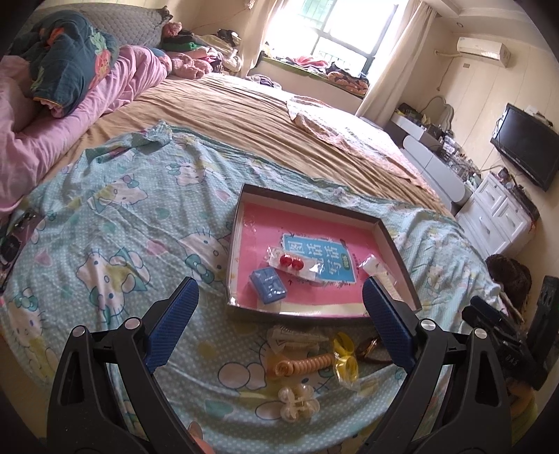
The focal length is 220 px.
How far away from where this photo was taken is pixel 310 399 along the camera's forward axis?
158 mm

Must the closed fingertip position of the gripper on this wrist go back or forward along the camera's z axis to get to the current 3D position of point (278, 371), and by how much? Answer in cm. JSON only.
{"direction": "forward", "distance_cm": 5.1}

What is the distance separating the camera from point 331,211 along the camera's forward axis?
16.31 inches

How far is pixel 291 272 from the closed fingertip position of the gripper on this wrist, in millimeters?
165

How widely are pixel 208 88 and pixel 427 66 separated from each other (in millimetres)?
2908

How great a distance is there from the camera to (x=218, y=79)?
1224 millimetres

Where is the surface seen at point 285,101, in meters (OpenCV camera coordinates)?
(0.038, -0.735, 1.158)

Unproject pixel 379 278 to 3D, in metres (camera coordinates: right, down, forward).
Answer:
(0.155, 0.086, 0.297)

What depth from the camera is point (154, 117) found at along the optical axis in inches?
21.46

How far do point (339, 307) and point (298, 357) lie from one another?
0.335ft

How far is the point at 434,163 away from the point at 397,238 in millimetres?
1761

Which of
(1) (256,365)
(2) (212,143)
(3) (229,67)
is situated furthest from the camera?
(3) (229,67)

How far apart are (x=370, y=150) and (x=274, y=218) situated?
814 mm

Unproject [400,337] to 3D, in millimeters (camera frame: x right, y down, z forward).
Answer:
(49, 47, 68)

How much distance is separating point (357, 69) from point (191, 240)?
3.614 metres

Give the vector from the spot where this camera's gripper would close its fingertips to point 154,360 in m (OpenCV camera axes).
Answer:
(-0.047, 0.017, -0.072)

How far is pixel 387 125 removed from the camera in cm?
245.7

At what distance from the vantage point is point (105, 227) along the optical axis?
23.9 cm

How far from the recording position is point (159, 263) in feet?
0.790

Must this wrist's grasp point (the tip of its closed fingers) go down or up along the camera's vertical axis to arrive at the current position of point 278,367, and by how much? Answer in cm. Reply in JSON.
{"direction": "down", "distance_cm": 11.3}

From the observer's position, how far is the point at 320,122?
3.299 ft

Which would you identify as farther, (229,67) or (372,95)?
(372,95)

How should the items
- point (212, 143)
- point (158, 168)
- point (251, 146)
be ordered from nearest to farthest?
1. point (158, 168)
2. point (212, 143)
3. point (251, 146)

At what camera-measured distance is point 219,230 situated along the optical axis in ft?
1.025

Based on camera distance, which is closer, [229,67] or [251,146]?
[251,146]

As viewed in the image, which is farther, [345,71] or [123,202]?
[345,71]

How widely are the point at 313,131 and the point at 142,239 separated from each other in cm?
77.0
